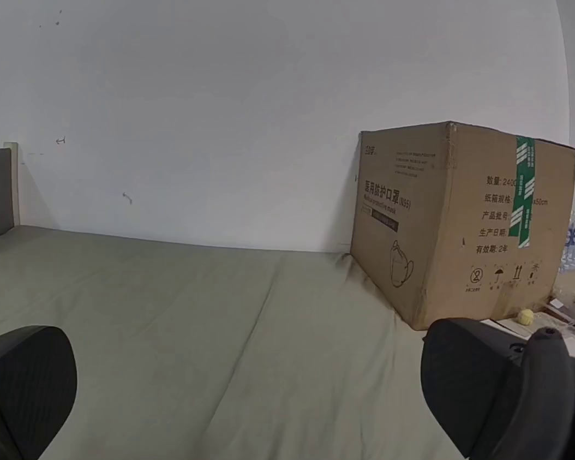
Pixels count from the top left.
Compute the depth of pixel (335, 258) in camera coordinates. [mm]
1209 mm
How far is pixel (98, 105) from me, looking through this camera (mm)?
1026 mm
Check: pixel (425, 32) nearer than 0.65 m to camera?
No
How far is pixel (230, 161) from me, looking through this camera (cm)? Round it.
116 cm
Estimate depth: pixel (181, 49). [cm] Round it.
101 cm
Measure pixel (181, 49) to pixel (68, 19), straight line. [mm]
588 mm
